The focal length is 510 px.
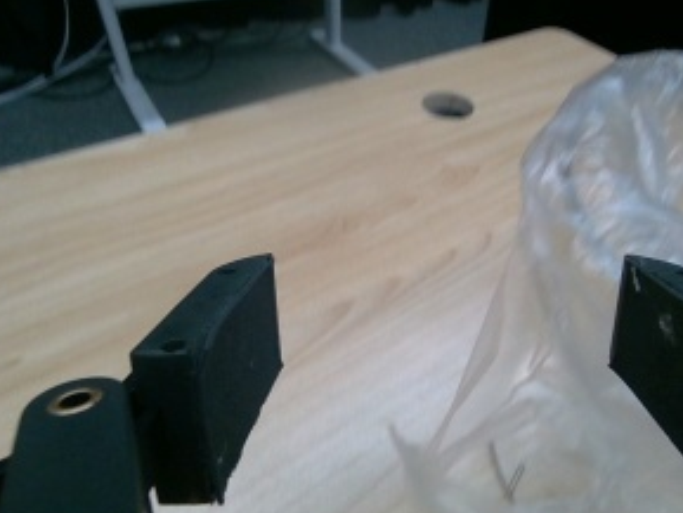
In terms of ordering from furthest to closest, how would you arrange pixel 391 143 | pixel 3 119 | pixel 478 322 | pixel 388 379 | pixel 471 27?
pixel 471 27 > pixel 3 119 > pixel 391 143 > pixel 478 322 > pixel 388 379

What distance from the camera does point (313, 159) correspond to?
414 millimetres

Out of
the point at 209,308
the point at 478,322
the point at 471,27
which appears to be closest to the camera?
the point at 209,308

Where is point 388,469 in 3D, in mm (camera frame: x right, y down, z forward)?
(23, 101, 242)

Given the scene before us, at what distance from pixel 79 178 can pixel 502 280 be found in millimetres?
310

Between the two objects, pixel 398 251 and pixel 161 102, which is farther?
pixel 161 102

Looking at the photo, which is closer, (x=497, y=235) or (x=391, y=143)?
(x=497, y=235)

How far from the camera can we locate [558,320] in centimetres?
29.3

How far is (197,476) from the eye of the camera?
0.080m

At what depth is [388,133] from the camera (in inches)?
17.39

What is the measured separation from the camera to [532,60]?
55.1 centimetres

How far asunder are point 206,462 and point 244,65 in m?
1.993

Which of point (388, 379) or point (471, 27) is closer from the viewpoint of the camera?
point (388, 379)

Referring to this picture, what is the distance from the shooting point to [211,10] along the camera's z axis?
2.055 metres

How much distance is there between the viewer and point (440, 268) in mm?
332

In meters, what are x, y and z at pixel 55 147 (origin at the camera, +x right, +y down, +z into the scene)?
(-0.798, -0.306, 1.528)

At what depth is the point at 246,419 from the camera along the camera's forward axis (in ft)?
0.307

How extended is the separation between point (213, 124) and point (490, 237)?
0.252m

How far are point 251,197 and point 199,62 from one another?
171.3cm

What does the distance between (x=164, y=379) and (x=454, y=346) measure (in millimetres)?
235

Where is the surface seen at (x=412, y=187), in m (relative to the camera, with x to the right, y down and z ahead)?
(0.055, -0.052, 0.390)

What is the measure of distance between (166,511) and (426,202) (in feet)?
0.833

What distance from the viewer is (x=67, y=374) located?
279 mm
